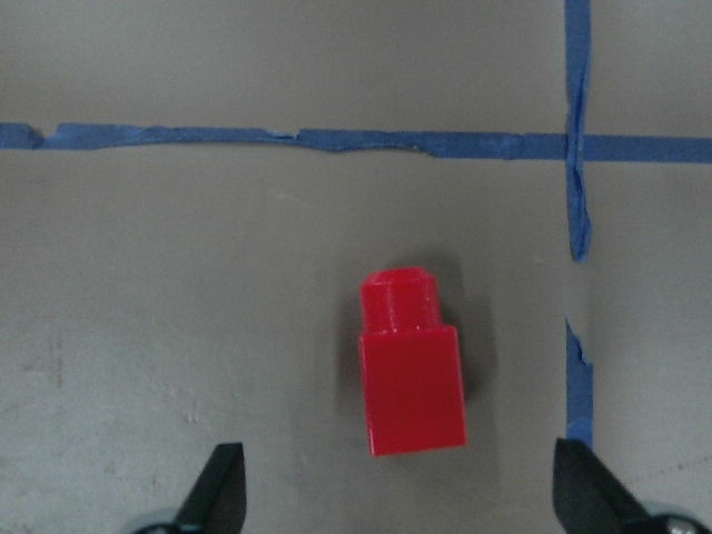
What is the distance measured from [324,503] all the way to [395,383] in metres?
0.064

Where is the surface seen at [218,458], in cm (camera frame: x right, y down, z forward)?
(-3.6, 5.0, 13.5)

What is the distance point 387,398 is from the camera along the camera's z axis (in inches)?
6.33

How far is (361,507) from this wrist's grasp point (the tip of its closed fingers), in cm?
4.6

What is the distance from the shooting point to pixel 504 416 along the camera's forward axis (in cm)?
19.3

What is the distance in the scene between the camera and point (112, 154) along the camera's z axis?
0.192 metres

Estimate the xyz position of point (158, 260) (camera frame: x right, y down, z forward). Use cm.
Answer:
(-7.4, -0.2, 19.1)

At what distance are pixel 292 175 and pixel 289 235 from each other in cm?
2.2

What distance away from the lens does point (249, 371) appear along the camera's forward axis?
0.191 m

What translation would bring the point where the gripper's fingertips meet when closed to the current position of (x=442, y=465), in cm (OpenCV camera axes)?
(1.9, 1.6, 3.2)

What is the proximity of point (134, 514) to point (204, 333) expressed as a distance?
7.1cm

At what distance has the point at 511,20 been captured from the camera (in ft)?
0.645

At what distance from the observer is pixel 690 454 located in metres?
0.195

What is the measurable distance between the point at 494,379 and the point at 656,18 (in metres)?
0.152

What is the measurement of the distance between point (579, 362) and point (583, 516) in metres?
0.077

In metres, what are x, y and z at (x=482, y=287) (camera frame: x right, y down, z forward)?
(0.046, 0.008, 0.194)

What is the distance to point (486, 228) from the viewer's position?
0.638 ft

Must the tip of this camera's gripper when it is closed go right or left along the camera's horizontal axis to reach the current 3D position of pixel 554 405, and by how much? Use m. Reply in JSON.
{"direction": "right", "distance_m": 0.062}

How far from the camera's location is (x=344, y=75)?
19.4 centimetres

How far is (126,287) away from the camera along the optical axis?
19.1cm

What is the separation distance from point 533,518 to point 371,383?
0.090m

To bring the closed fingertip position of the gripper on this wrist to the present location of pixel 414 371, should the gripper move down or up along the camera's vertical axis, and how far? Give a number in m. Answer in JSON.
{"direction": "up", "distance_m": 0.025}
